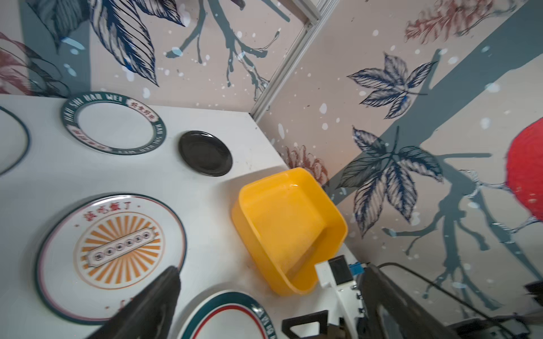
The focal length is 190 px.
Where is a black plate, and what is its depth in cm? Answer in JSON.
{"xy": [206, 153], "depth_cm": 53.2}
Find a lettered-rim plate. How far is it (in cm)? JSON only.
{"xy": [113, 123], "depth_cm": 42.5}
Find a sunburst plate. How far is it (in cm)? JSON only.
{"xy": [112, 252], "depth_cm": 29.0}
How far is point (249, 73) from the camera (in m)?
0.698
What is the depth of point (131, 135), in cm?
43.4
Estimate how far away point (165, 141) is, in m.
0.483
